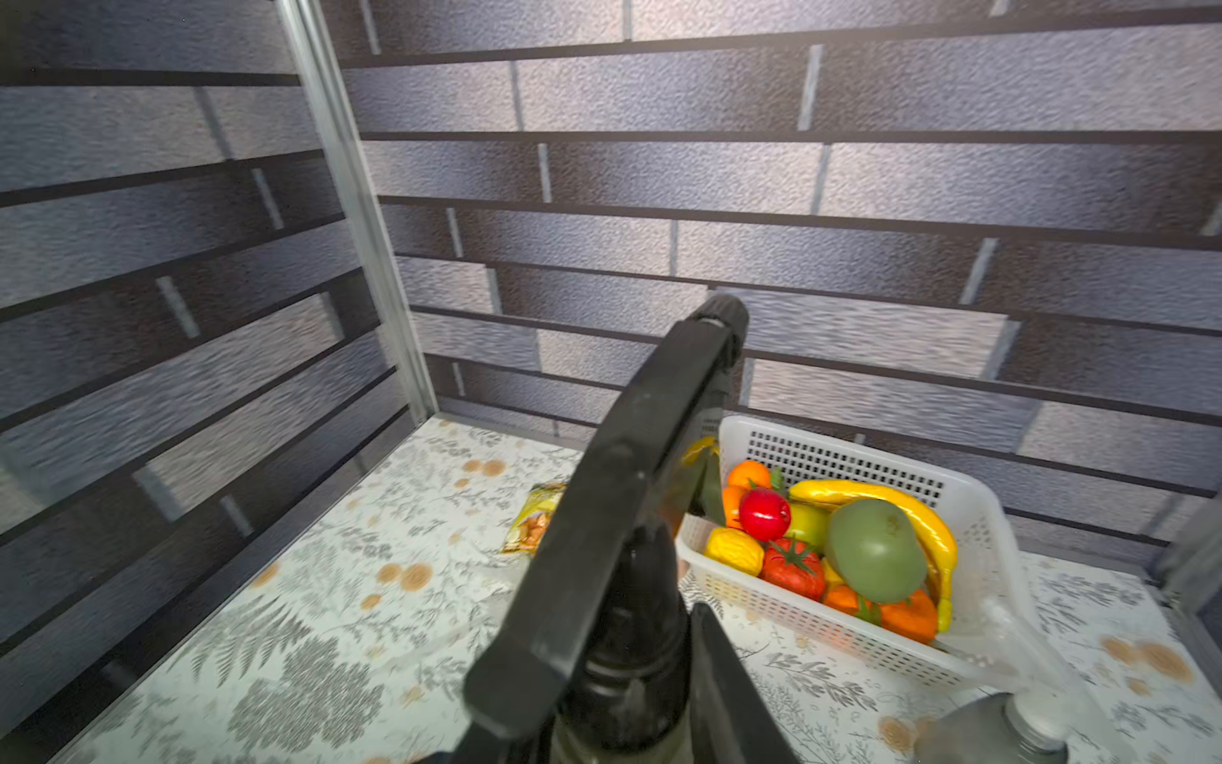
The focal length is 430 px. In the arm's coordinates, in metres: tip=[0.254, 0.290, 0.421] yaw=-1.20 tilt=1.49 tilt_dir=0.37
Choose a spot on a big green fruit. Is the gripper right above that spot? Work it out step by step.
Big green fruit: at (876, 555)
Spot straight below the gripper: (619, 629)
Error right in the image ≈ 0.252 m
Error up in the image ≈ 0.236 m
Image right, in the arm's axes = (cos(yaw), sin(yaw)) = (cos(-1.20), sin(-1.20)) = (0.362, -0.932)
Image up, in the arm's axes = (-sin(yaw), cos(yaw)) = (0.932, 0.362)
Move = error right × image right + error up × image up = 0.252 × (0.362, -0.932) + 0.236 × (0.932, 0.362) = (0.311, -0.149) m
Goal = tip + move = (0.254, 0.290) + (0.311, -0.149) = (0.565, 0.141) m
Distance to move = √(0.311² + (-0.149)²) = 0.345 m
Lined up (within 0.02 m)? 0.345 ≥ 0.02, so no
